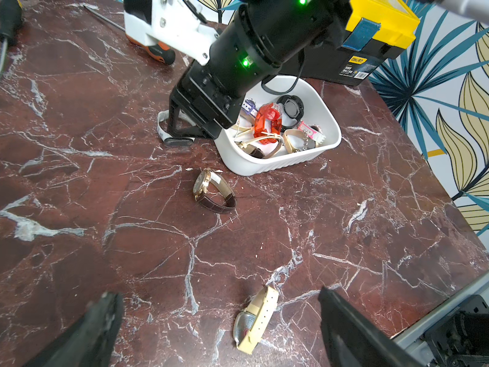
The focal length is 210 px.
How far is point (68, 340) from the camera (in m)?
0.065
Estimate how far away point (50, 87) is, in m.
0.307
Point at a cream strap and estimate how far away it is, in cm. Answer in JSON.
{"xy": [262, 306], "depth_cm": 23.1}
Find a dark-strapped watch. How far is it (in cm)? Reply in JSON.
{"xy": [209, 176], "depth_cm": 28.7}
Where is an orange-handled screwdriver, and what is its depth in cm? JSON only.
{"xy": [160, 51], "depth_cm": 38.3}
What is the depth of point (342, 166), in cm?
45.4
